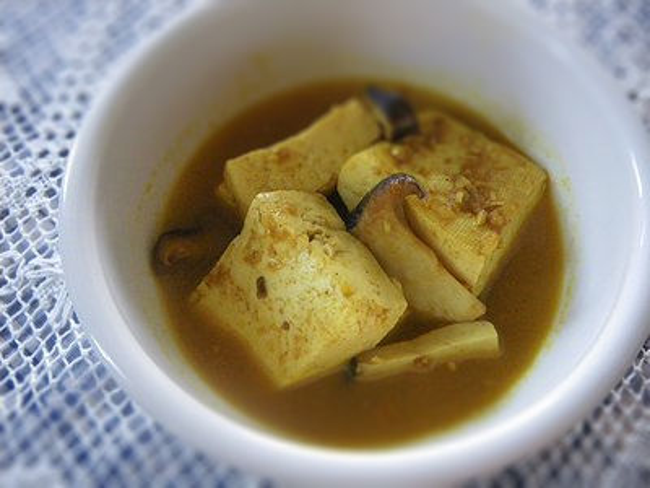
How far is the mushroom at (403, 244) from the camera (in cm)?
19.4
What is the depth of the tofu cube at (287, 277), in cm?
19.8
